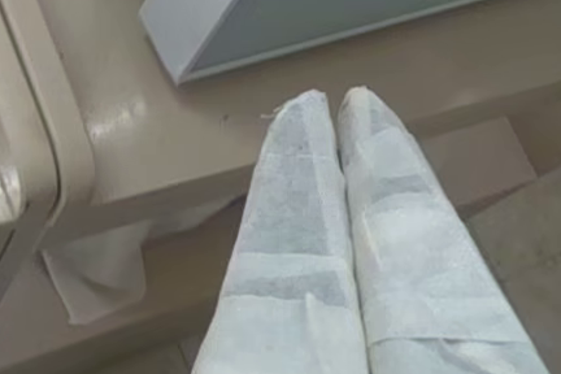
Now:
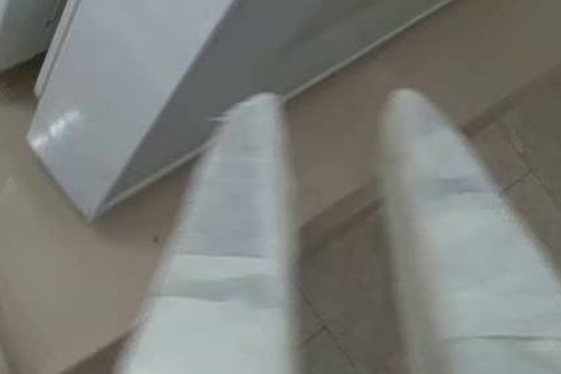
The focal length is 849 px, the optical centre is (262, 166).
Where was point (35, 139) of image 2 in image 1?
[144, 13]
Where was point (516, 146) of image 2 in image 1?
out of view
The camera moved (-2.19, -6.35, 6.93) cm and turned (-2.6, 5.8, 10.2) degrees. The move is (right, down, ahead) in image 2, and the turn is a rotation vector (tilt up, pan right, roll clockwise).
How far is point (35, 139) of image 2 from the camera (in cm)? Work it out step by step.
Same point in image 1: (144, 13)
Lens distortion: small
Corrected for the turn = (144, 13) rotated by (2.6, -5.8, -10.2) degrees = (24, 1)
Shift in y = 1 - 139 = -138 px
Pixels from centre = 1 - 166 = -165 px
Depth = (focal length * move down - pixels from centre * move ahead) / shift = (849 * (-6.35) - (-165) * 6.93) / (-138) = (-5391.15 - (-1143.45)) / (-138) = -4247.7 / (-138) = 30.8 cm
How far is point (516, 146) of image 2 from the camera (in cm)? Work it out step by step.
Same point in image 1: out of view, so can't triangulate
Depth by eye: about 180.0 cm
